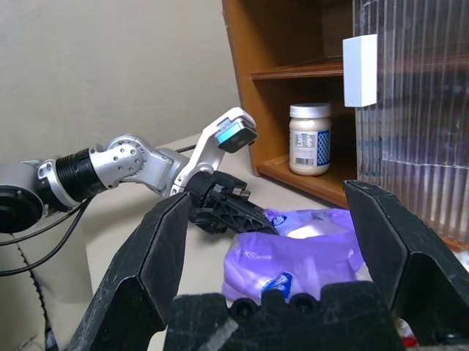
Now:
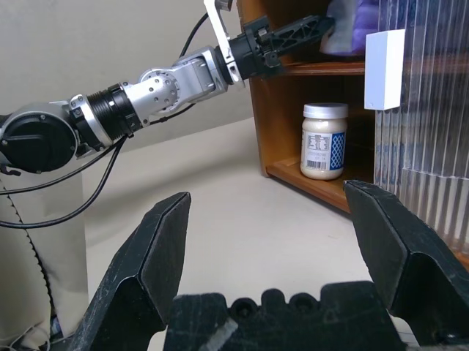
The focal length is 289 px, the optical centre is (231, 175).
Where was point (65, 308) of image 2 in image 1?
[60, 321]
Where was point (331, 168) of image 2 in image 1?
[318, 164]
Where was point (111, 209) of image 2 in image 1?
[109, 214]
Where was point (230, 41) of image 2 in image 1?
moved
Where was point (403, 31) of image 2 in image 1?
[375, 35]
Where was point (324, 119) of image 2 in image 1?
[309, 118]
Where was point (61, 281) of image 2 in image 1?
[55, 293]
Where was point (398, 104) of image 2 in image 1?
[374, 102]
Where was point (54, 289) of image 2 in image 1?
[48, 301]
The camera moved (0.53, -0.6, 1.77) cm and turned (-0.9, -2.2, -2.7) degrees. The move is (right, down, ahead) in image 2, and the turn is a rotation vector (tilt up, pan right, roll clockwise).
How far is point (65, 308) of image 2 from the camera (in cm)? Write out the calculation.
Same point in image 1: (60, 321)
Lens distortion: small
Without the rotation = (60, 321) rotated by (0.9, 2.2, 2.7) degrees = (70, 305)
Parallax in x = 70 - 65 = 5 px, too small to triangulate
Depth ≈ 106.0 cm
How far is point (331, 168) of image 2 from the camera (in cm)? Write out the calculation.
Same point in image 1: (318, 164)
Lens distortion: small
Without the rotation = (318, 164) rotated by (0.9, 2.2, 2.7) degrees = (331, 164)
Parallax in y = 164 - 168 = -4 px, too small to triangulate
Depth ≈ 37.0 cm
